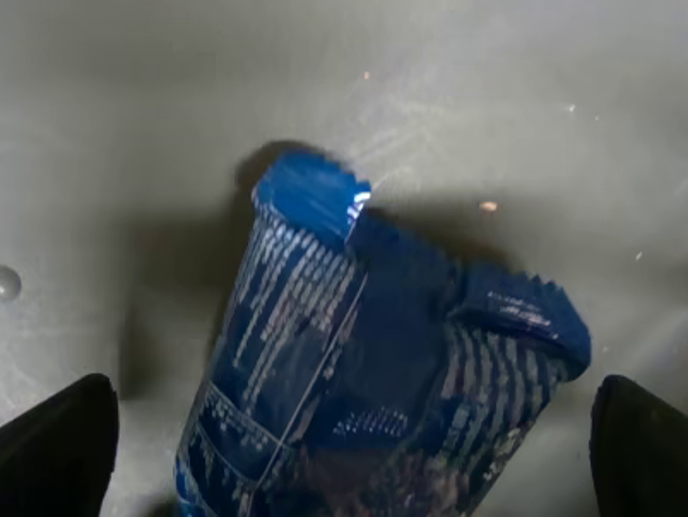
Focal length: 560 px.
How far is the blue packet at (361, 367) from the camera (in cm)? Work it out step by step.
True size ≈ 5.1 cm
Edges: (223, 327), (535, 418)
Apparent size = √((535 - 223)² + (418 - 327)²) = 325 px
Depth = focal length × true size / apparent size = 560 × 5.1 / 325 = 8.8 cm
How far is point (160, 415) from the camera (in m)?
0.109
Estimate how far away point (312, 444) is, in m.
0.084
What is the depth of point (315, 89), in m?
0.099
